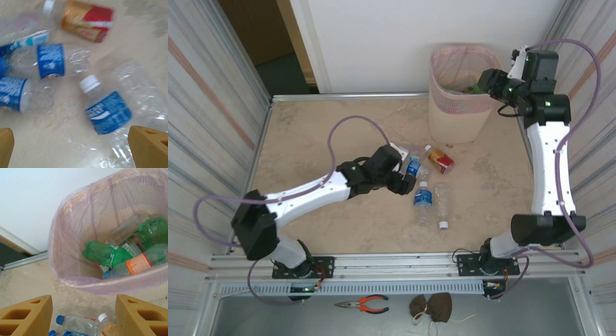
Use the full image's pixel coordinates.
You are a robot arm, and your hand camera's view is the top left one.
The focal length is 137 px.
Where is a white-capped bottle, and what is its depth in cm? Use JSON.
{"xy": [112, 112], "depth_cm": 19.4}
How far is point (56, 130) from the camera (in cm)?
23.7
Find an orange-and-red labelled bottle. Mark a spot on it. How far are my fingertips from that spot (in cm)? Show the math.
Where the fingertips would meet: at (69, 132), depth ≈ 9.4 cm
Orange-and-red labelled bottle: at (87, 21), depth ≈ 24.2 cm
Forward = object depth - fingertip depth = 24.2 - 9.4 = 14.8 cm
Right of the fingertips ≈ 3.3 cm
Down from the fingertips ≈ -14.5 cm
Straight-line distance = sqrt(forward^2 + right^2 + down^2) = sqrt(14.8^2 + 3.3^2 + (-14.5)^2) = 21.0 cm
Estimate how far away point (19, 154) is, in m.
0.219
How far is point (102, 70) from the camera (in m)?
0.280
